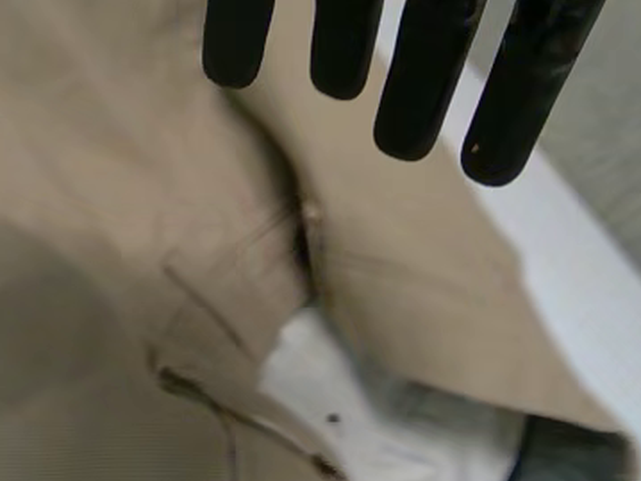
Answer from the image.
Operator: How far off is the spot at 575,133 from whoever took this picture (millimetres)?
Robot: 695
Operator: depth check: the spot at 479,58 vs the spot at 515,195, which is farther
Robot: spot at 479,58
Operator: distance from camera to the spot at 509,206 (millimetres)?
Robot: 581
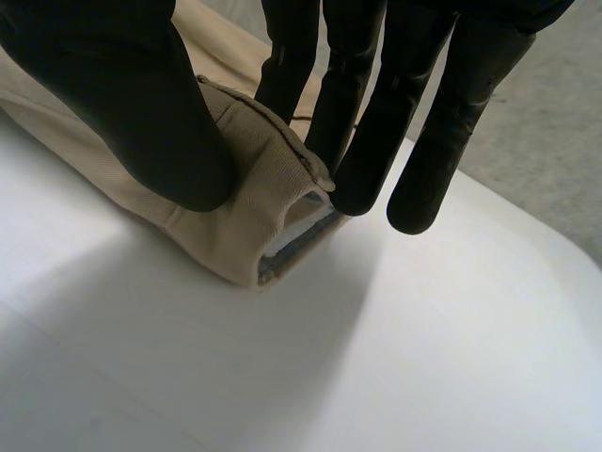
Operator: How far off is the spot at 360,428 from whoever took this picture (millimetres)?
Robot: 118
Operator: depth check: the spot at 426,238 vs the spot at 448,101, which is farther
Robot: spot at 426,238
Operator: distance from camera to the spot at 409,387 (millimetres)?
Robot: 144
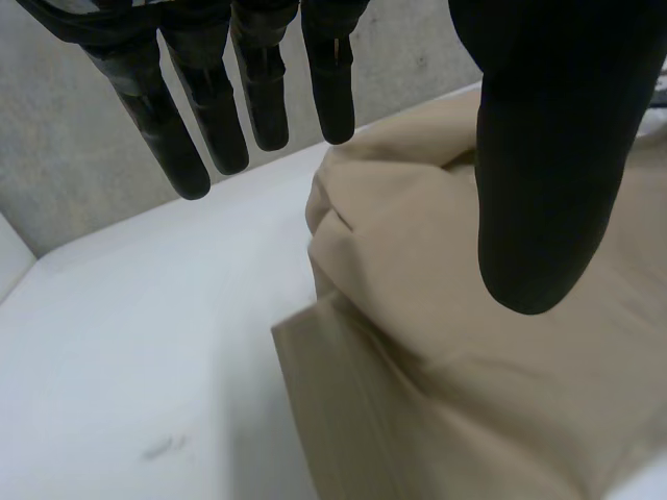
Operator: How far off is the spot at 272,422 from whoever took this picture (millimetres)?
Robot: 237
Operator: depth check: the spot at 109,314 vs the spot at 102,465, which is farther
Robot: spot at 109,314
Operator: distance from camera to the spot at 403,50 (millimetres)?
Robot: 760
